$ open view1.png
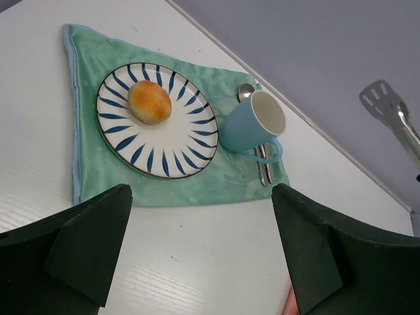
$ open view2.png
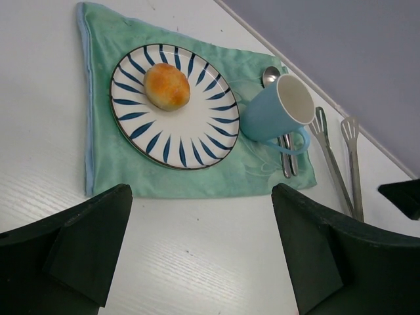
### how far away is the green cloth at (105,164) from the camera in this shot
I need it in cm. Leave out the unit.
29.2

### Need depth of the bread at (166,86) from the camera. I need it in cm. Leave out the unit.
33.1

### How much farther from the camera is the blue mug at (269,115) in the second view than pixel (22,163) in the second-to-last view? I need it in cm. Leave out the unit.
9.4

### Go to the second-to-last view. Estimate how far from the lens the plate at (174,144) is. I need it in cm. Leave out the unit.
39.8

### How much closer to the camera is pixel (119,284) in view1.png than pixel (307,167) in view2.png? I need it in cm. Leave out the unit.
19.1

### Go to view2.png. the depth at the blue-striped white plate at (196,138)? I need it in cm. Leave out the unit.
37.6

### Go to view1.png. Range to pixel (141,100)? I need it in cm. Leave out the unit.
35.5

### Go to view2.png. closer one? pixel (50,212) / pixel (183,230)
pixel (50,212)

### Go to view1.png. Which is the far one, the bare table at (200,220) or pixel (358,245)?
bare table at (200,220)

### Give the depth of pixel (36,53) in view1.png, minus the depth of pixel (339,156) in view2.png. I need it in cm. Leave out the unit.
-23.5

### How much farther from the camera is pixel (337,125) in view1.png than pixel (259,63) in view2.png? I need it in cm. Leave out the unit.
19.4

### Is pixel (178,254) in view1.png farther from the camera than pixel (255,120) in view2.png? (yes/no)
No

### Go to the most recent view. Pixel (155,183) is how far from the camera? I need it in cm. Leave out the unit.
32.3

